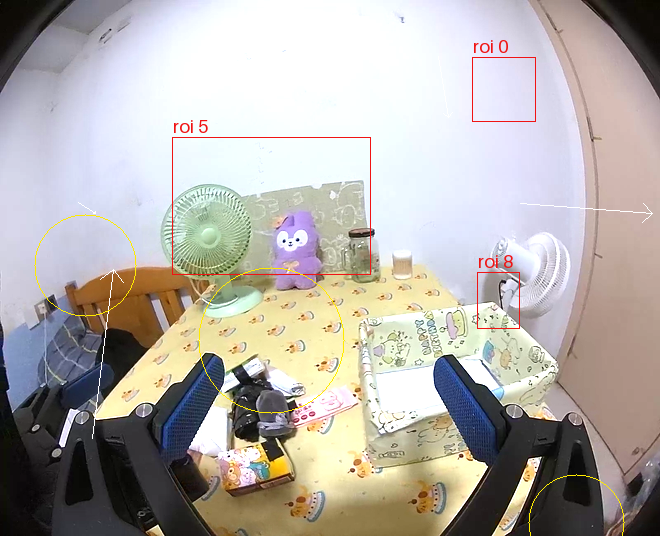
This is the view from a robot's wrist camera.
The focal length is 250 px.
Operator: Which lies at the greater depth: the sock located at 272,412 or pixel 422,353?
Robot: Pixel 422,353.
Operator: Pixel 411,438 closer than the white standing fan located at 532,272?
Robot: Yep.
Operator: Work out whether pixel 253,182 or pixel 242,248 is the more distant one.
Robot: Pixel 253,182.
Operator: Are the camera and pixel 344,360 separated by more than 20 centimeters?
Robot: Yep.
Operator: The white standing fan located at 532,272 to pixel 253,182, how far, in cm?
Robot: 92.5 centimeters.
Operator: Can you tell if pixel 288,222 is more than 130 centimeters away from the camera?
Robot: Nope.
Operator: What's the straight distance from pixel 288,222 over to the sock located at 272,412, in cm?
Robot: 58.3 centimeters.
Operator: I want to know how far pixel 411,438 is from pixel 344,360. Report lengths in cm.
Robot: 22.7 centimeters.
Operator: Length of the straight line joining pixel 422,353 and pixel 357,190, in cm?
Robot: 56.6 centimeters.
